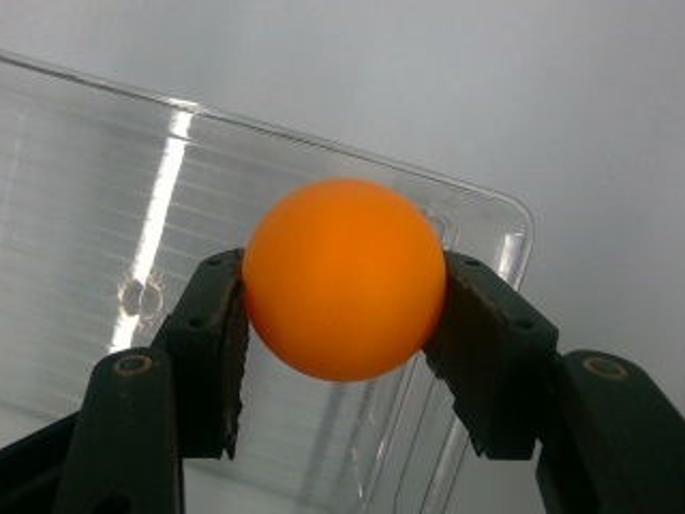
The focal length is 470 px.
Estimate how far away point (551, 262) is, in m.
0.208
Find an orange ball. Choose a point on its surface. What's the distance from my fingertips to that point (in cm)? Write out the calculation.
Where the fingertips would meet: pixel (337, 288), depth: about 11.4 cm
Orange ball: pixel (343, 268), depth: about 7.1 cm
Forward = object depth - fingertip depth = 7.1 - 11.4 = -4.3 cm
Right of the fingertips: about -0.3 cm
Down from the fingertips: about -0.6 cm
Total distance = sqrt(forward^2 + right^2 + down^2) = sqrt((-4.3)^2 + (-0.3)^2 + (-0.6)^2) = 4.4 cm
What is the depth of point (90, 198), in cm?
21.8
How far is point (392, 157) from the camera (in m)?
0.208
